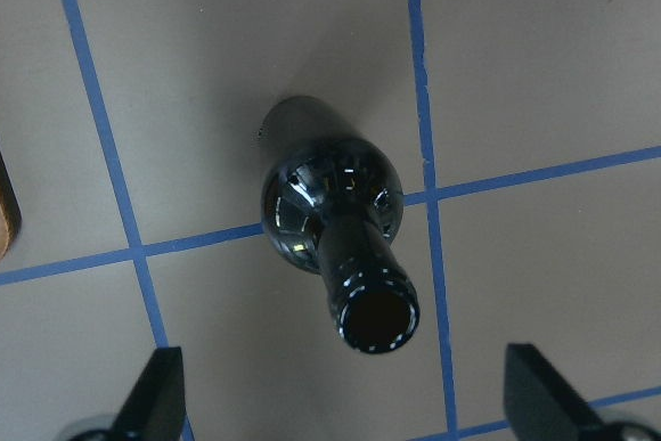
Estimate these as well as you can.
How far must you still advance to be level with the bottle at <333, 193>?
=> About 9 centimetres
